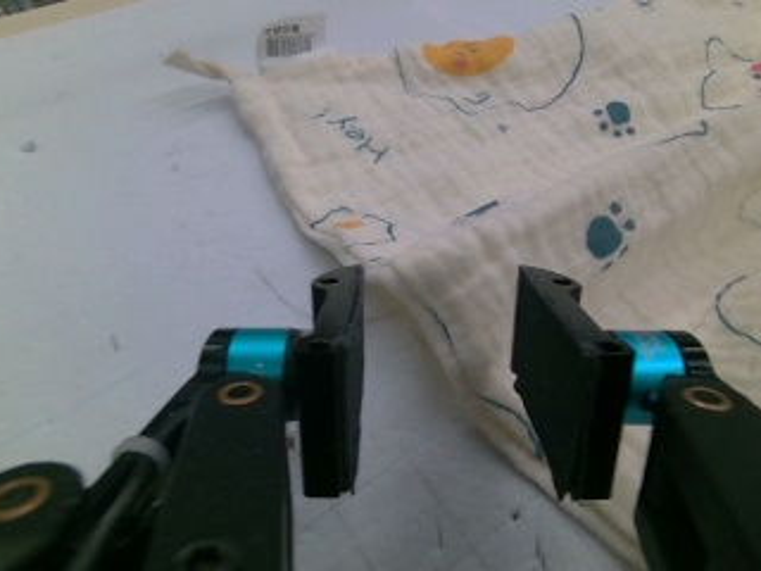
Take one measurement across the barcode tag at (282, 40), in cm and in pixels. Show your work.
Actual span ≈ 3.3 cm
Endpoints: (257, 47), (324, 29)
Span in the image = √((324 - 257)² + (47 - 29)²) = 69 px
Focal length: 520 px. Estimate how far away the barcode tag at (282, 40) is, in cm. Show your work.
Depth = focal length · actual span / span in the image = 520 · 3.3 / 69 = 24.9 cm
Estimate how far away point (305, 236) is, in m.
0.164
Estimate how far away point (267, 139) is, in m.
0.189
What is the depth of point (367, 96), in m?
0.208
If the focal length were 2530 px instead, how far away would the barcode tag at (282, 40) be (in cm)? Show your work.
Depth = focal length · actual span / span in the image = 2530 · 3.3 / 69 = 121.0 cm
